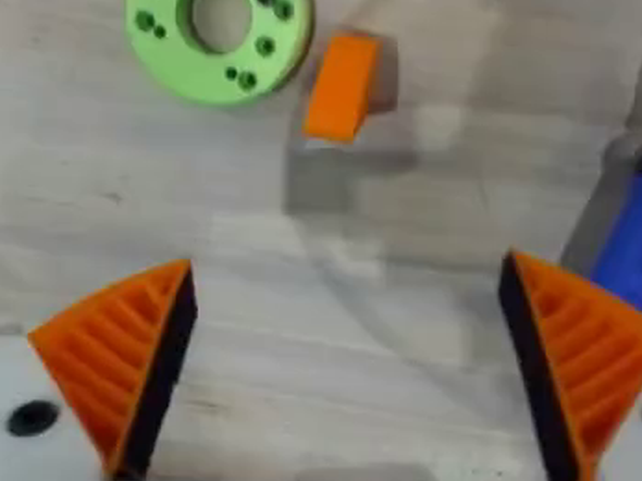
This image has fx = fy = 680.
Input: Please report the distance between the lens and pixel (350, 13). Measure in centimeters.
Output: 33 cm from the camera.
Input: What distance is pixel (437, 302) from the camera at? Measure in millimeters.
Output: Depth: 374 mm.
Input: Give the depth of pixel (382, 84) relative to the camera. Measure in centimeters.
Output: It's 34 cm away.
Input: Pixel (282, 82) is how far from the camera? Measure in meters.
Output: Approximately 0.34 m.
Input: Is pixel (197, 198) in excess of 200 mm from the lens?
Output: Yep
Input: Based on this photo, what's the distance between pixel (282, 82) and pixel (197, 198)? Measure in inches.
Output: Close to 3 in.
